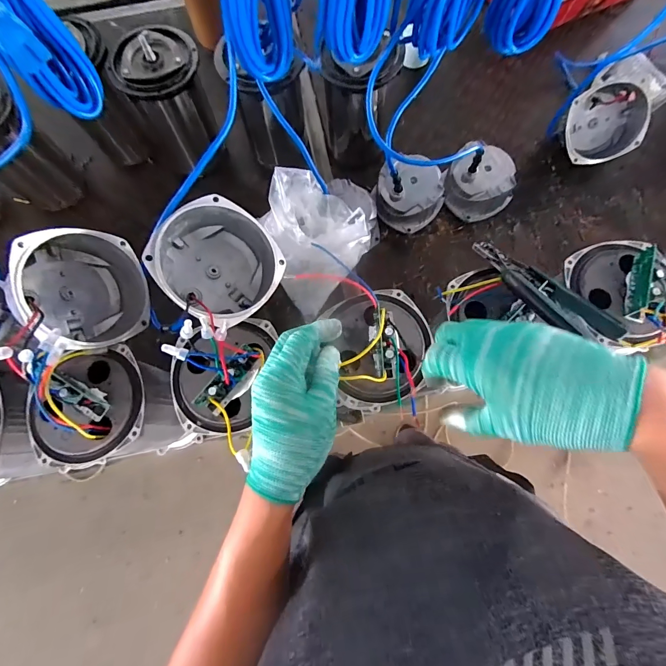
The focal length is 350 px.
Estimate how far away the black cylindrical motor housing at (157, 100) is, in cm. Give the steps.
Edge pixels: (132, 30), (208, 147)
Physical size ≈ 25.7 cm
Apparent size = √((208 − 132)² + (147 − 30)²) = 140 px
Depth = focal length × physical size ÷ apparent size = 350 × 25.7 ÷ 140 = 64.2 cm
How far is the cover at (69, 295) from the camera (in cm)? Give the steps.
Edge pixels: (4, 287), (148, 288)
Physical size ≈ 17.3 cm
Apparent size = √((148 − 4)² + (288 − 287)²) = 144 px
Depth = focal length × physical size ÷ apparent size = 350 × 17.3 ÷ 144 = 42.0 cm
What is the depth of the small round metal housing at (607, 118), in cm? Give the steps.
Edge pixels: (564, 125), (649, 125)
Physical size ≈ 16.1 cm
Apparent size = 649 − 564 = 85 px
Depth = focal length × physical size ÷ apparent size = 350 × 16.1 ÷ 85 = 66.3 cm
